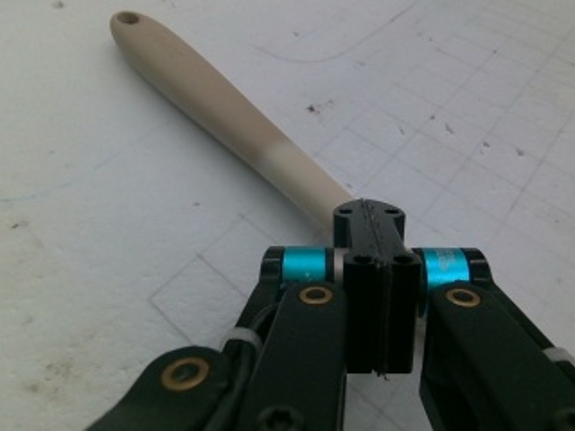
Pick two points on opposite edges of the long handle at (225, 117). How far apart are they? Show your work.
True size ≈ 1.9 cm
Edges: (210, 134), (244, 96)
Size in pixels = √((244 − 210)² + (134 − 96)²) = 51 px
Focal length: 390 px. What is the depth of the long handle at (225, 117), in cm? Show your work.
Depth = focal length × true size / size in pixels = 390 × 1.9 / 51 = 14.5 cm
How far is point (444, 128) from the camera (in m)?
0.17
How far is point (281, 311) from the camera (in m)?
0.07
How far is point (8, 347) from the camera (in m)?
0.11
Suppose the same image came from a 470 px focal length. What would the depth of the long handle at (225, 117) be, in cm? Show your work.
Depth = focal length × true size / size in pixels = 470 × 1.9 / 51 = 17.5 cm
